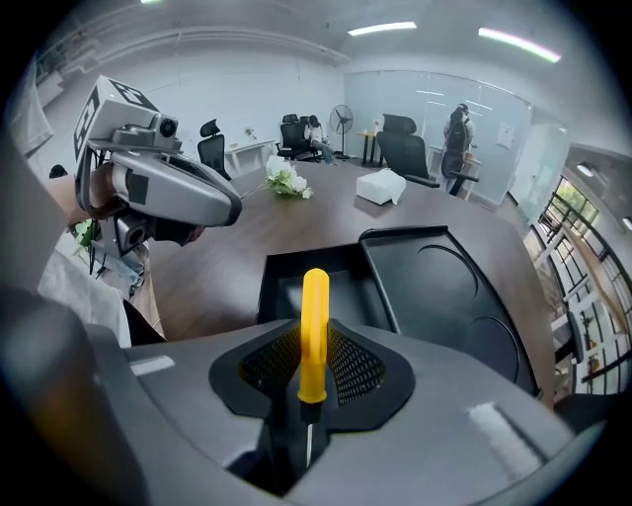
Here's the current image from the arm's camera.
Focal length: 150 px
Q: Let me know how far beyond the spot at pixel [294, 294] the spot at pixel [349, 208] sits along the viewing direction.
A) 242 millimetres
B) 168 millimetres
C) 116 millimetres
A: B
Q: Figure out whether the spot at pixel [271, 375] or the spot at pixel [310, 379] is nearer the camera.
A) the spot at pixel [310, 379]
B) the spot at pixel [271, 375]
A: B
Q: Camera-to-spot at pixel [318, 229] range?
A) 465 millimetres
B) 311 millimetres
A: B
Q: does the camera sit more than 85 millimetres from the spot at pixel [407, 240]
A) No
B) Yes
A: B
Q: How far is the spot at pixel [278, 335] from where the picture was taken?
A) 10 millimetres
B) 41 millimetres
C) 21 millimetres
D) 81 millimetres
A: D
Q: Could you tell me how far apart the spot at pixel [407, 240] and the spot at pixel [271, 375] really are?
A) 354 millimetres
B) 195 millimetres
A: B
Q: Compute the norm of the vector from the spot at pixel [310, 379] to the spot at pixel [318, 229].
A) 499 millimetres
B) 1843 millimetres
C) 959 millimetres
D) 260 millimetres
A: D
